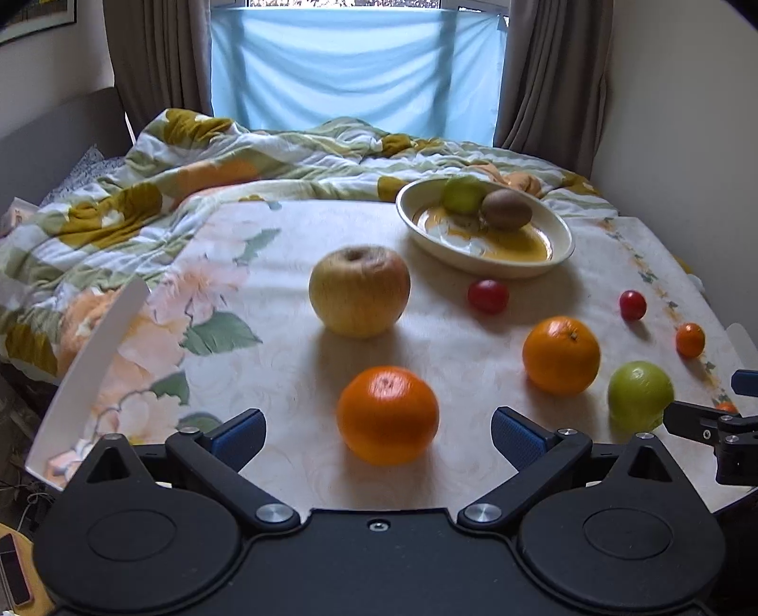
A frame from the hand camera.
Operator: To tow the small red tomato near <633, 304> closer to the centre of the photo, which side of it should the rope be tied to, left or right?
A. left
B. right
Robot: A. left
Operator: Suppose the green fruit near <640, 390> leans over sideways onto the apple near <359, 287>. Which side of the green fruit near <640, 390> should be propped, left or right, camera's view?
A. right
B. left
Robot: B. left
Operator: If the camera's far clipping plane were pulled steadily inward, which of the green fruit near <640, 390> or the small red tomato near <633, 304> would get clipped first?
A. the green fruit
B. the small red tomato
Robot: B. the small red tomato
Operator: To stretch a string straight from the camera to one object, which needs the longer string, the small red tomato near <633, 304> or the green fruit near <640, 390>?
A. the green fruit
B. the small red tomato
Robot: B. the small red tomato
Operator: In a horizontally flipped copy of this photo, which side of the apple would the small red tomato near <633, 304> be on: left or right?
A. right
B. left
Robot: B. left
